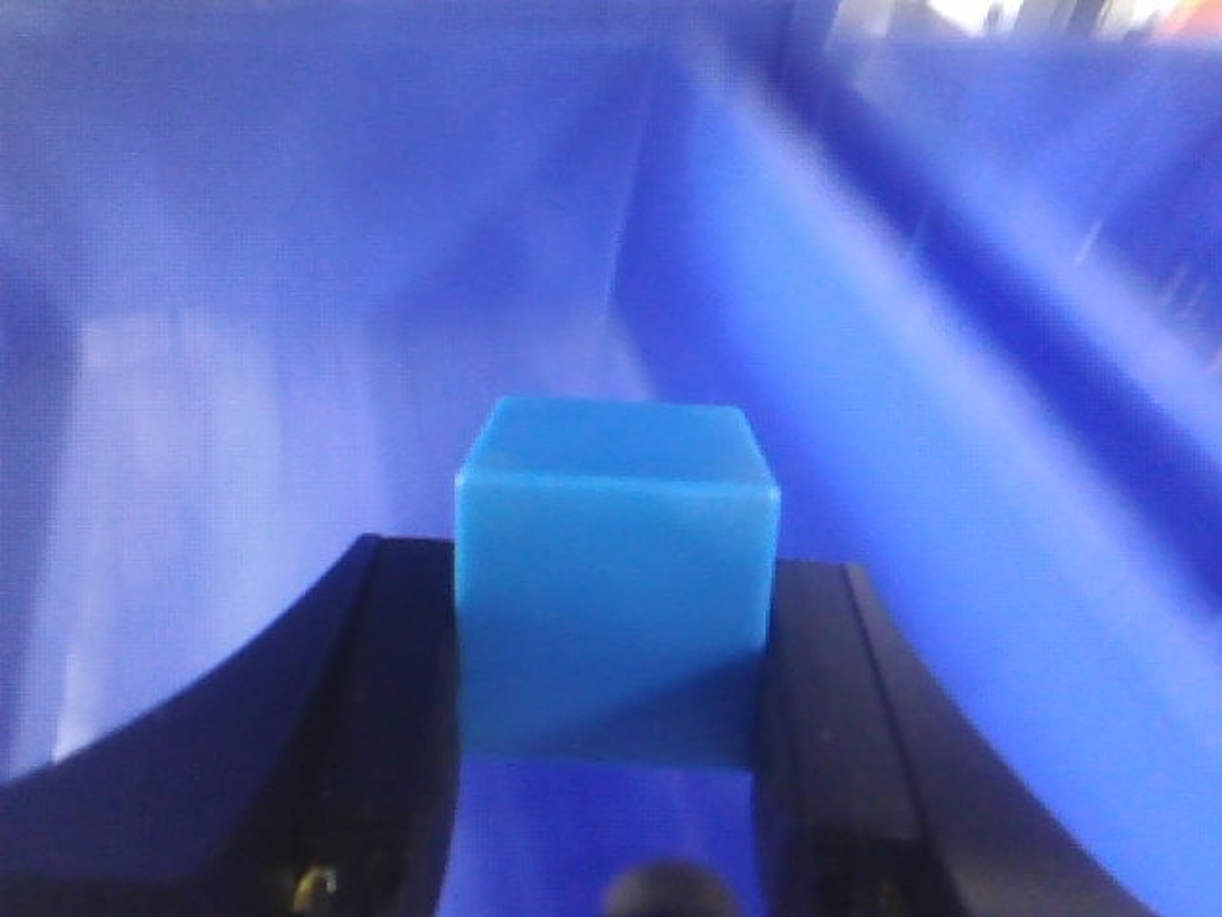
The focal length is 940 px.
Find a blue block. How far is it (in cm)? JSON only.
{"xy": [617, 520], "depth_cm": 9.7}
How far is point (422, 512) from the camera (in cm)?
41.8
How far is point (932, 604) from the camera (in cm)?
28.1
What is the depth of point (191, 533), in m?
0.395
